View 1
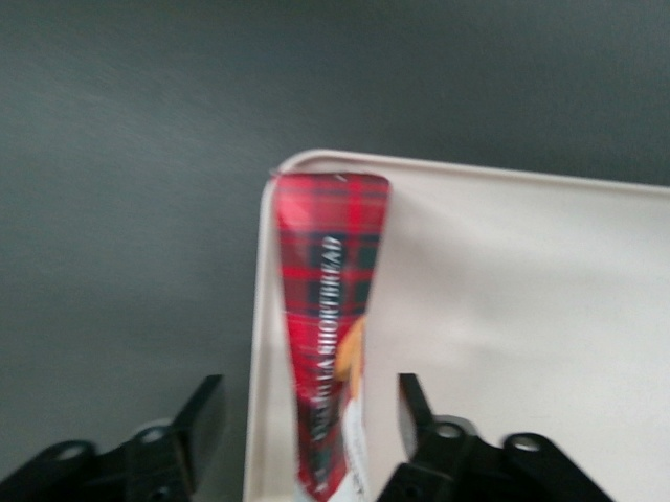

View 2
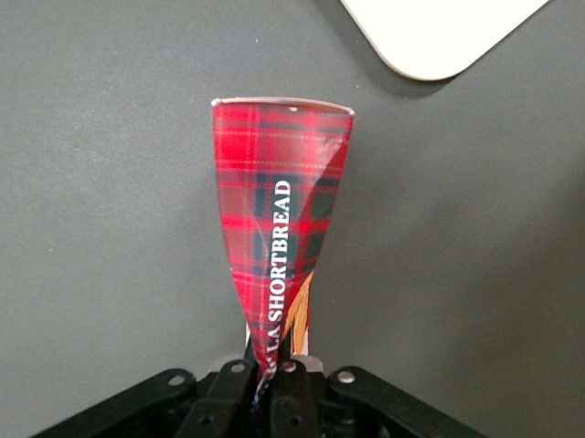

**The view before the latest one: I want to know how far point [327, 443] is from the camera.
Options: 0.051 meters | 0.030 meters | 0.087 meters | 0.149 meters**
0.149 meters

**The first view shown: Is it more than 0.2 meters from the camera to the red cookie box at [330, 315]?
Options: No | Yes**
No

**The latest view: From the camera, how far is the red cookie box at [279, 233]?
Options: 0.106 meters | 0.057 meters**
0.106 meters

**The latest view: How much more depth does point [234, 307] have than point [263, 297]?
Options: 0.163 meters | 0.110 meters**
0.110 meters

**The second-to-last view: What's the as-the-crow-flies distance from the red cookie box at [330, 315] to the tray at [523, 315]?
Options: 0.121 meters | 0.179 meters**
0.179 meters

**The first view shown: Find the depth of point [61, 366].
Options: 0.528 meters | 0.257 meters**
0.257 meters

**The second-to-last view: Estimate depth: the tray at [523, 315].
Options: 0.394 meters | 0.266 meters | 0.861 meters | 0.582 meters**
0.266 meters

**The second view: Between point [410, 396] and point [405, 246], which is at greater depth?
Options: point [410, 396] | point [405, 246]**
point [405, 246]

